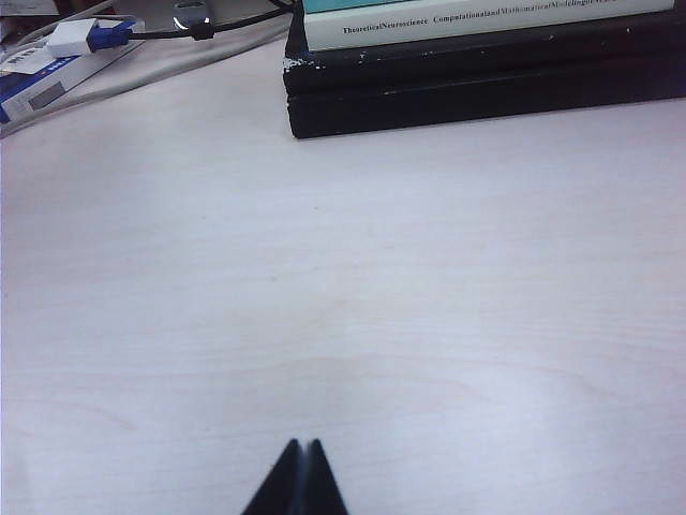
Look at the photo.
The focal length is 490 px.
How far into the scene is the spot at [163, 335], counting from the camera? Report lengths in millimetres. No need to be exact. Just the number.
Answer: 251
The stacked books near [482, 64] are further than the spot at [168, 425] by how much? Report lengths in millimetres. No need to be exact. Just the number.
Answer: 119
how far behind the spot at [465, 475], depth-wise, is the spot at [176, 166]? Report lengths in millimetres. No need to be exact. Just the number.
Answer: 180
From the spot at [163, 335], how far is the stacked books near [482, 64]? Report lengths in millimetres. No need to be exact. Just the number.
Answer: 266
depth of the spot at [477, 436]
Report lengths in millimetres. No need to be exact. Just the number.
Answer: 193
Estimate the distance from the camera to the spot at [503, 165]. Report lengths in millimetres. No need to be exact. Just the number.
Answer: 312
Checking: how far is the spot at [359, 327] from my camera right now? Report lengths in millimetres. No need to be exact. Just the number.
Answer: 237
